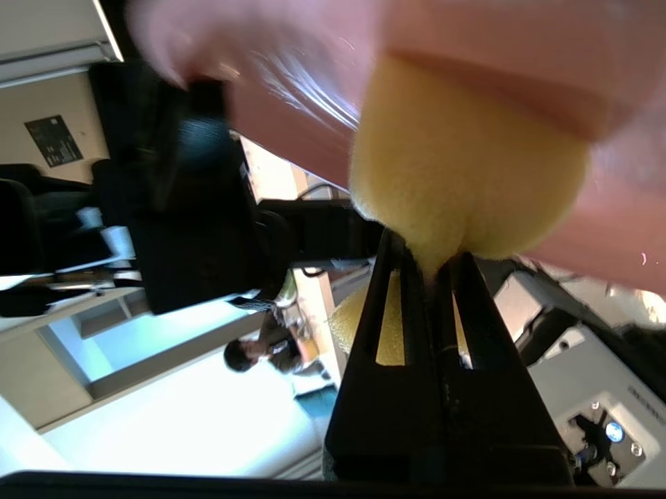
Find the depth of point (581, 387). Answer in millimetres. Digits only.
375
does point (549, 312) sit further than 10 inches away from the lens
yes
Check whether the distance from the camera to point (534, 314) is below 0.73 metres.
yes
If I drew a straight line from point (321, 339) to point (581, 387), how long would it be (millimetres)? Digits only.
1347
